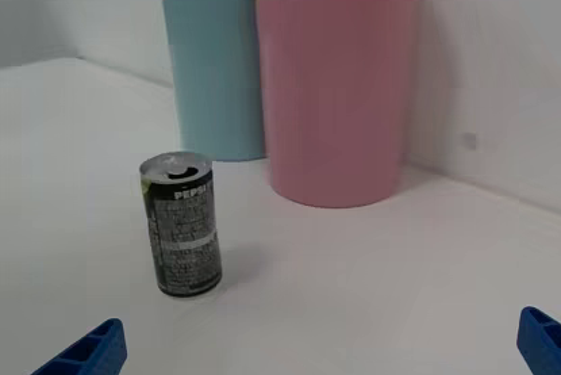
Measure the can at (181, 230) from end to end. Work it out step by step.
Actual size ≈ 11.1 cm
Opposite edges: (174, 152), (188, 296)
Size in the image = √((188 - 174)² + (296 - 152)²) = 145 px
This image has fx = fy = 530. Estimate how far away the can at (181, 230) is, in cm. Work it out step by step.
Depth = focal length · actual size / size in the image = 530 · 11.1 / 145 = 40.6 cm
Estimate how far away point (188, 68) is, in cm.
60.9
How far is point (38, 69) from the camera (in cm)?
103.8
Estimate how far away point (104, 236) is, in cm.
49.5
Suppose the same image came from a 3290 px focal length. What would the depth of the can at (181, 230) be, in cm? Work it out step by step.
Depth = focal length · actual size / size in the image = 3290 · 11.1 / 145 = 251.9 cm
